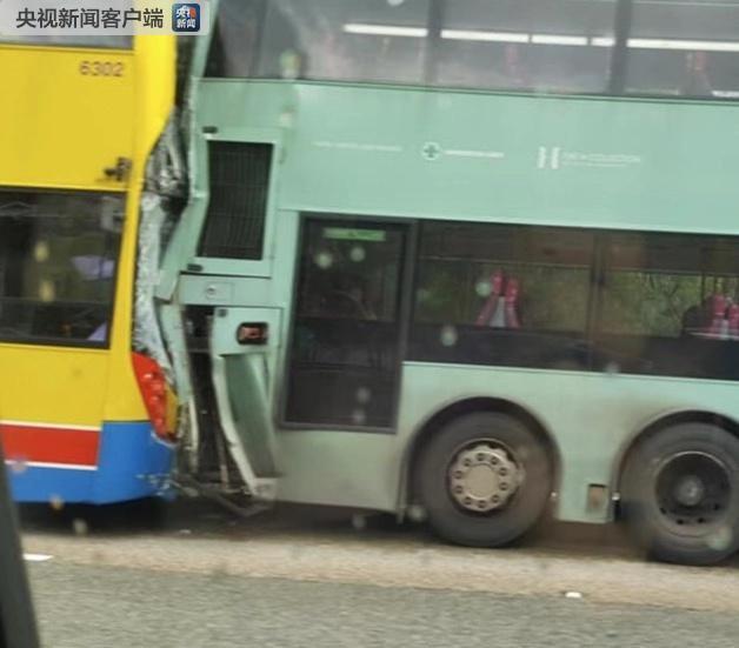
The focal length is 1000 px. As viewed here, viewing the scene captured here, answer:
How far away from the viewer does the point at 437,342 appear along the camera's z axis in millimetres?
6648

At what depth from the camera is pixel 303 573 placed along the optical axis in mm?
5684

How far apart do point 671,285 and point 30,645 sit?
5.27 metres

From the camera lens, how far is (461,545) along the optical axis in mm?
6676

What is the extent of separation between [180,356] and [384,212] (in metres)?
1.64

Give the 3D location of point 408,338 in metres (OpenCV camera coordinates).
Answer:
(0.26, 0.09, 6.67)

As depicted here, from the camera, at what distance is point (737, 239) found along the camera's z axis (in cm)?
648

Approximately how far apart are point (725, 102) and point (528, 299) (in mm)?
1774

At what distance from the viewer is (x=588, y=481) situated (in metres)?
6.54

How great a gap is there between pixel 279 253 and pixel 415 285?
36.7 inches

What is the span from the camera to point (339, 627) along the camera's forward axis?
461 cm

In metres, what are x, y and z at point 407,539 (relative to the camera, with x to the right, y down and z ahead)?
(0.26, 1.49, 6.96)

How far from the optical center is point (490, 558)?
6.43 meters

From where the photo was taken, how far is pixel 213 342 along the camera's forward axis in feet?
21.4

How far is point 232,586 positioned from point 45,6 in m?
3.87

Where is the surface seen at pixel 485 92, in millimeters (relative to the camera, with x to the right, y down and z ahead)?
(761, -1523, 6602)

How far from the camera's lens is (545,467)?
660 cm

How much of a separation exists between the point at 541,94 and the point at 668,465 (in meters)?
2.55
